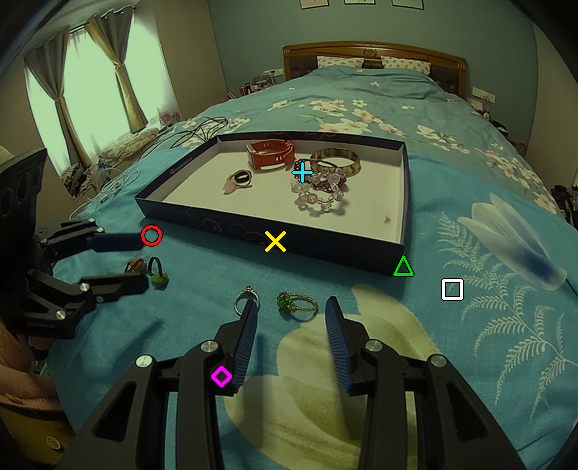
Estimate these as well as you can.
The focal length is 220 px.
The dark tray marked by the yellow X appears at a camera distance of 6.6 in.
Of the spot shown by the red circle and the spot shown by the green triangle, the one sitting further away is the spot shown by the red circle.
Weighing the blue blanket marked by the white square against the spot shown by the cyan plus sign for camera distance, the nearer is the blue blanket marked by the white square.
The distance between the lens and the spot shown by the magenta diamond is 2.5 in.
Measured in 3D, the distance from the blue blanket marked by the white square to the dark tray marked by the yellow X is 5.5 in.
